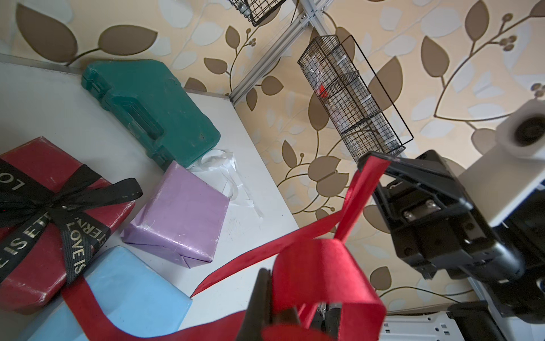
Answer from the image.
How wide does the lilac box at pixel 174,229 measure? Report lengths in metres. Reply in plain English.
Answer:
The lilac box at pixel 174,229 has a width of 0.135 m.
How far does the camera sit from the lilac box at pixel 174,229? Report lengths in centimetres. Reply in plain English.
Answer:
The lilac box at pixel 174,229 appears at a camera distance of 30.9 cm.
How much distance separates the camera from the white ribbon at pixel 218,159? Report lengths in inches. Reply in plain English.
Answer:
From the viewpoint of this photo, the white ribbon at pixel 218,159 is 21.6 in away.
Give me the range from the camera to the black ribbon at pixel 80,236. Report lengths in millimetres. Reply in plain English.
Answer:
In camera coordinates, the black ribbon at pixel 80,236 has a depth of 219 mm.
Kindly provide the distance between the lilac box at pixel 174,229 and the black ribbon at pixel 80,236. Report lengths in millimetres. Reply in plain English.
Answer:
The vector from the lilac box at pixel 174,229 to the black ribbon at pixel 80,236 has a length of 112 mm.
